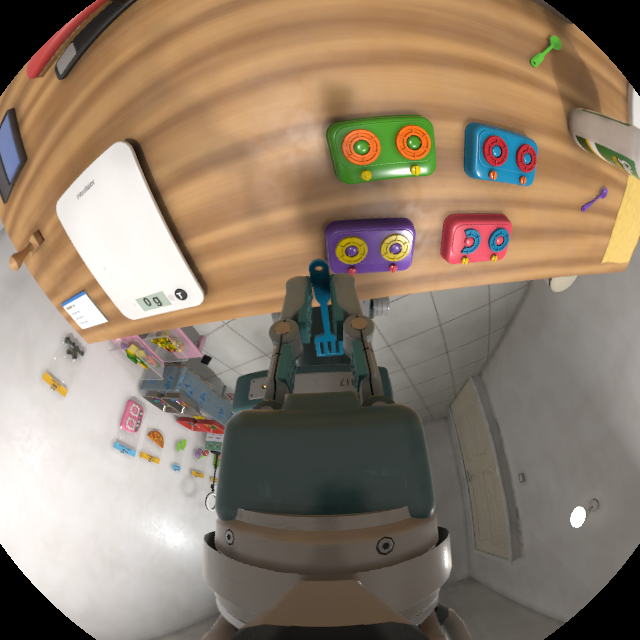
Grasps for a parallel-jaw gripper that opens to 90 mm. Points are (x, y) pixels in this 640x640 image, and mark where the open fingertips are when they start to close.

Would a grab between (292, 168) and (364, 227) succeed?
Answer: No

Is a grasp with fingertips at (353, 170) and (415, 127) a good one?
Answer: No

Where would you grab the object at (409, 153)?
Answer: [[376, 105], [388, 188]]

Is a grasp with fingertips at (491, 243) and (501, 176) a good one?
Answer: No

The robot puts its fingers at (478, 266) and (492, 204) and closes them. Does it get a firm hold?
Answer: Yes

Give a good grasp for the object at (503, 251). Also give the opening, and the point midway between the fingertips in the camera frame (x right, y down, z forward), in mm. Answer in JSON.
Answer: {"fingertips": [[470, 265], [481, 206]], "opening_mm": 78, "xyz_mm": [178, -94, 216]}

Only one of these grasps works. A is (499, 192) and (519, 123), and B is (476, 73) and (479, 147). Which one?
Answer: A

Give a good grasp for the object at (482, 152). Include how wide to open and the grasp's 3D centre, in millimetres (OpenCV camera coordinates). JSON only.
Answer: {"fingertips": [[497, 189], [503, 120]], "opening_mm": 78, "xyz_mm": [180, -163, 142]}

